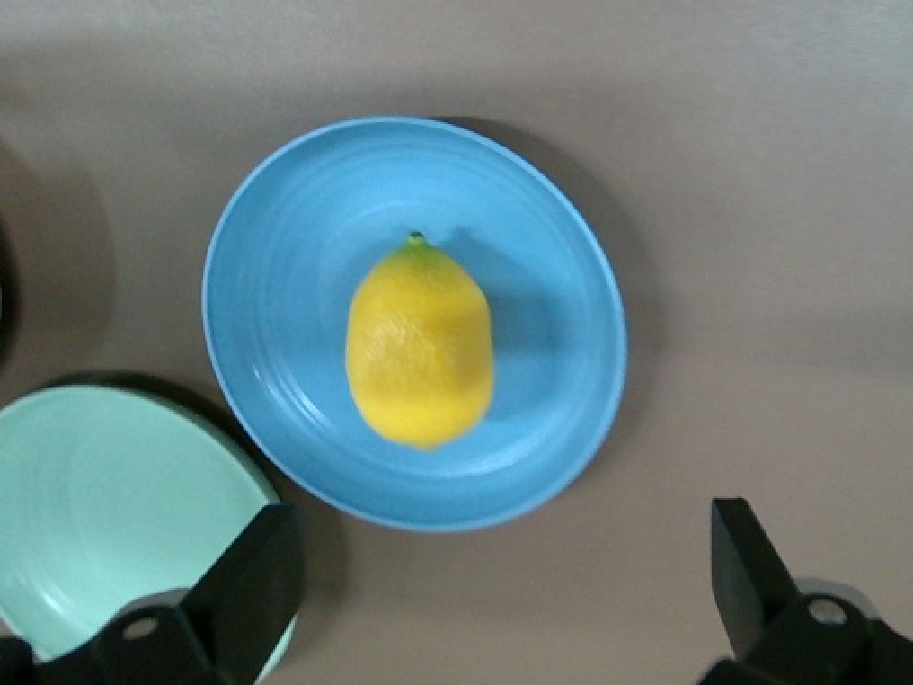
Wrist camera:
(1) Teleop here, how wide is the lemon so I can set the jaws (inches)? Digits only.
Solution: 2.3
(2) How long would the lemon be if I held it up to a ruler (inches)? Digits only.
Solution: 3.5
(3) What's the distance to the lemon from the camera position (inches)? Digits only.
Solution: 10.7
